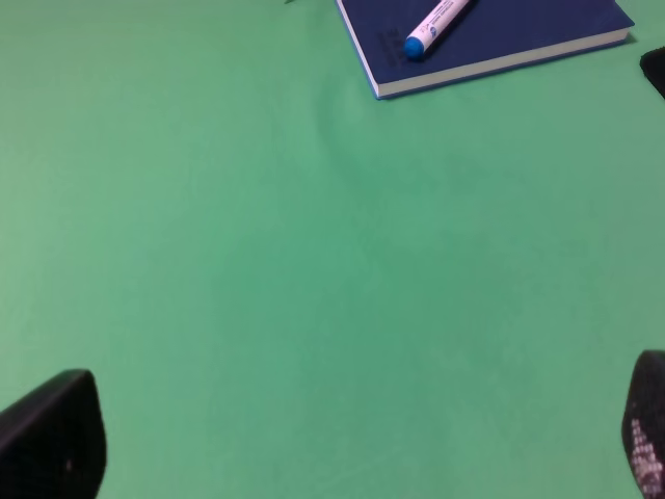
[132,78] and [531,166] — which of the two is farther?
[132,78]

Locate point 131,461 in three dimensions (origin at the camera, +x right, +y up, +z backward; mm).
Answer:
(-109, -117, -347)

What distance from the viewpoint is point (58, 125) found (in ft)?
1.58

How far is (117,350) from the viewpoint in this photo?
382mm

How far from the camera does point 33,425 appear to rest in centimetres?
9.5

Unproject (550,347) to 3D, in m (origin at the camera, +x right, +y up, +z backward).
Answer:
(0.130, -0.060, -0.376)

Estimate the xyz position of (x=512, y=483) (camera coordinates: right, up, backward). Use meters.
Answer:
(0.096, -0.125, -0.336)

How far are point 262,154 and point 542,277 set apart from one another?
0.696 feet

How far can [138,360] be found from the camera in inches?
14.89

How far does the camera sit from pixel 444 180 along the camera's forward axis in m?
0.45

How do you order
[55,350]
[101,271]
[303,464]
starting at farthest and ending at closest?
1. [101,271]
2. [55,350]
3. [303,464]

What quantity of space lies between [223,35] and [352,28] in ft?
0.35

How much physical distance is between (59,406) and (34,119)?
1.448 ft

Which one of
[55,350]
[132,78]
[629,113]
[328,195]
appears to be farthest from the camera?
[132,78]

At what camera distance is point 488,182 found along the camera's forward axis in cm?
44.3

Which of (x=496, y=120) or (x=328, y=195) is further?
(x=496, y=120)

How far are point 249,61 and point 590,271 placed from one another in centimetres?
30.4

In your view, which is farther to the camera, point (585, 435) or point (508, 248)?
point (508, 248)

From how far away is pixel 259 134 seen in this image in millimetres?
472

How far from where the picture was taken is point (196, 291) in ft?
1.32

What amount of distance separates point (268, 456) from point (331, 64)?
0.31 metres

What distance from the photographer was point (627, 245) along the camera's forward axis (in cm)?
41.3

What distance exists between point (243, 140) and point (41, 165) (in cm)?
14.6
